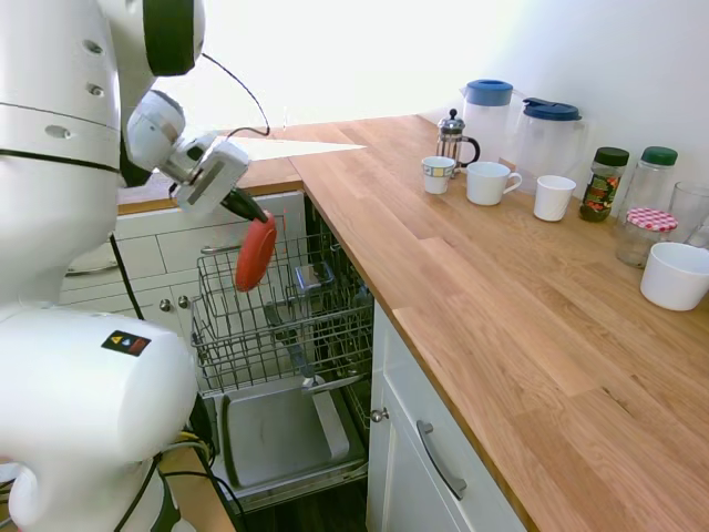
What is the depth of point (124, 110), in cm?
57.5
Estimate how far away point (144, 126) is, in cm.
70.3
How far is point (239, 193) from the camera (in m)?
0.895
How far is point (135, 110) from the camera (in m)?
0.704
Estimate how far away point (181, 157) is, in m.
0.813
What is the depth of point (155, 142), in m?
0.717
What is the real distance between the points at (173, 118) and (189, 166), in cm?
11.2
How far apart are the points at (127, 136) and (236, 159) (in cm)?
19.0
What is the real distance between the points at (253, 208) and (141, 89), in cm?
37.1
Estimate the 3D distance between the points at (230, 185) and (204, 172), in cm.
5.6
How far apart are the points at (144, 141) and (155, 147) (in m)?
0.020
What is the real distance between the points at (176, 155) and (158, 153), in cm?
8.5
